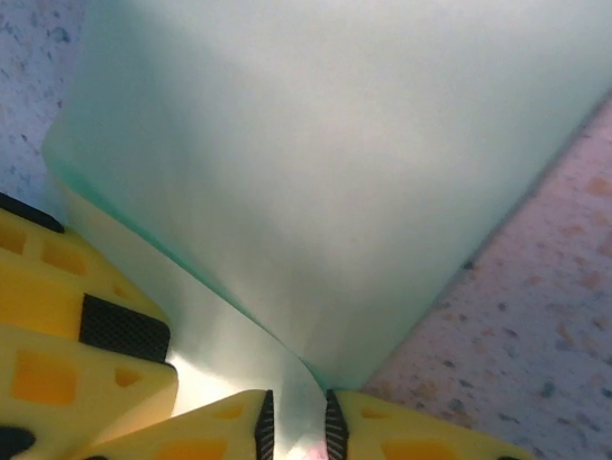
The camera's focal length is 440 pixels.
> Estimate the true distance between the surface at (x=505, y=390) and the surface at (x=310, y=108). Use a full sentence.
A straight line from the surface at (x=505, y=390) to the surface at (x=310, y=108) would be 6.3 centimeters long.
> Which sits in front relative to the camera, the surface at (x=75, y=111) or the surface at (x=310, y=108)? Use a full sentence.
In the depth comparison of the surface at (x=75, y=111) and the surface at (x=310, y=108), the closer one is the surface at (x=310, y=108).
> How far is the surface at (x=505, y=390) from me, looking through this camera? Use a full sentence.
The distance from the camera to the surface at (x=505, y=390) comes out to 7.9 centimeters.
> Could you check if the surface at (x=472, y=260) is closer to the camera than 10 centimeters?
Yes.
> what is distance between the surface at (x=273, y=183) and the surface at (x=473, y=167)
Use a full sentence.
The direct distance between the surface at (x=273, y=183) and the surface at (x=473, y=167) works out to 3.7 centimeters.
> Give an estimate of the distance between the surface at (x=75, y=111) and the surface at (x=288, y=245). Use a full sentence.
The surface at (x=75, y=111) and the surface at (x=288, y=245) sit about 6.2 centimeters from each other.
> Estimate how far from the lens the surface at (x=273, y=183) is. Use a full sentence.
From where the picture was taken, the surface at (x=273, y=183) is about 8.9 centimeters away.
